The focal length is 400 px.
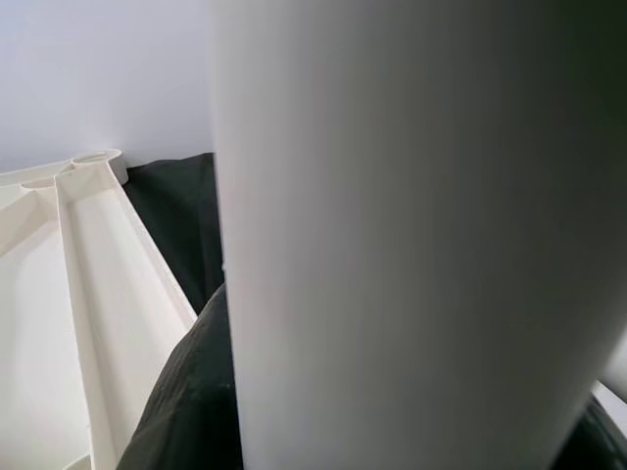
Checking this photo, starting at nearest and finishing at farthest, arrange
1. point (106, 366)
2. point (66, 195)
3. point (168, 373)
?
point (168, 373) < point (106, 366) < point (66, 195)

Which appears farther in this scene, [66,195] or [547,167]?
[66,195]

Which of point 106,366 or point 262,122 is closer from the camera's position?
point 262,122

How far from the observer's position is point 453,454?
0.063 metres

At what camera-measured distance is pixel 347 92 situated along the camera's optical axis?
0.045m

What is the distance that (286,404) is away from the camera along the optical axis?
0.063 metres

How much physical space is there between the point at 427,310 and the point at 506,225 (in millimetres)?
15

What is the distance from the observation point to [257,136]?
5.9 cm

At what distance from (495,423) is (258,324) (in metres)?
0.039

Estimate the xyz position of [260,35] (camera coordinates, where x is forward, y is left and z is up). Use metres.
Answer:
(0.072, 0.010, 0.035)

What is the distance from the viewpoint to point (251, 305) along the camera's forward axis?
61 mm

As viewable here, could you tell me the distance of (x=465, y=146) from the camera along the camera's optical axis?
4.6 cm

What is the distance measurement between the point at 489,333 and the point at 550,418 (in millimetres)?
22

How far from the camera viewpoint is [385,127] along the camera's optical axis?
1.85 inches

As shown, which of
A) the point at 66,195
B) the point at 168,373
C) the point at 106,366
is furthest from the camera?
the point at 66,195

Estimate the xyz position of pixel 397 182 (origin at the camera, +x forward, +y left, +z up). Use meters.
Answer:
(0.049, -0.010, 0.006)

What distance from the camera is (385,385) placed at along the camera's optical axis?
58 millimetres

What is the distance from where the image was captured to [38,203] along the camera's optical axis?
0.344m

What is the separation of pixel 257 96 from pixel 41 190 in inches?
14.27

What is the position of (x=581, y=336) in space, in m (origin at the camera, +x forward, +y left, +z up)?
(0.056, -0.038, -0.015)

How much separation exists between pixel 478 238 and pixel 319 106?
2.5 cm

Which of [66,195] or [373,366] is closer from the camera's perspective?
[373,366]

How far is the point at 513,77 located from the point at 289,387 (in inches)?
2.02
